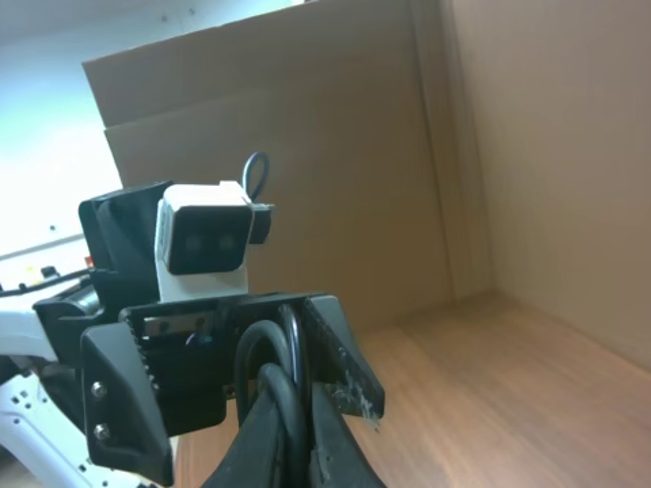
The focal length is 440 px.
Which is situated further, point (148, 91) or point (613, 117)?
point (148, 91)

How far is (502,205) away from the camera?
38.42 inches

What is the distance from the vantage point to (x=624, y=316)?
2.487 ft

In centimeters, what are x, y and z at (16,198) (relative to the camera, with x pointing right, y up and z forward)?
(-158.8, 23.4, 215.2)

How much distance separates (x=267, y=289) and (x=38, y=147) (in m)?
1.813

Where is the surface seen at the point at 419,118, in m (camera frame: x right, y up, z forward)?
(0.205, 0.276, 0.979)

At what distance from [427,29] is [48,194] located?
6.797 ft

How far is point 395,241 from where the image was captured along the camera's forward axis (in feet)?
3.394

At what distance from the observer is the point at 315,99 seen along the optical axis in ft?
3.063

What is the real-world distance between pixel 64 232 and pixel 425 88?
2.066 meters

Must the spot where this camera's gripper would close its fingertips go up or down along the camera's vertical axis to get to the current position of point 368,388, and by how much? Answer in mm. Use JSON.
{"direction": "down", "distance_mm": 34}

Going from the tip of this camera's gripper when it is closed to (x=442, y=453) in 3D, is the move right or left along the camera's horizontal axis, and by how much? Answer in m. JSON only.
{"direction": "right", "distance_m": 0.181}

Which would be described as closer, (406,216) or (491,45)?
(491,45)

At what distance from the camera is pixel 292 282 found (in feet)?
3.330

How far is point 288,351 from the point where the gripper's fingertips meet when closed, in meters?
0.012

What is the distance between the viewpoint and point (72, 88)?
2070mm

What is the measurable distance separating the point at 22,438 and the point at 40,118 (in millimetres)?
2149

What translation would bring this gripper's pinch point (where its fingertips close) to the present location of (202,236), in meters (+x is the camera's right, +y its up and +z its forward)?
(-0.059, 0.039, 0.134)

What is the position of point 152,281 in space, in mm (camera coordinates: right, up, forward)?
(-119, -26, 296)

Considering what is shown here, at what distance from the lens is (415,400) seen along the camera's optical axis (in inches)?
31.21

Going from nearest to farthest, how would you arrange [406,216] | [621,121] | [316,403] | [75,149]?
[316,403]
[621,121]
[406,216]
[75,149]

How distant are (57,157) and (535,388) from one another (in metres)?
2.306

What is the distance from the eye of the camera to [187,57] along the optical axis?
2.928 ft

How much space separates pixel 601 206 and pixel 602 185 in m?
0.037

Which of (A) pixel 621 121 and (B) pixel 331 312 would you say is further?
(A) pixel 621 121

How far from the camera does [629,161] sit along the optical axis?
656 millimetres

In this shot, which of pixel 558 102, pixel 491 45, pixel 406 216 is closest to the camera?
pixel 558 102
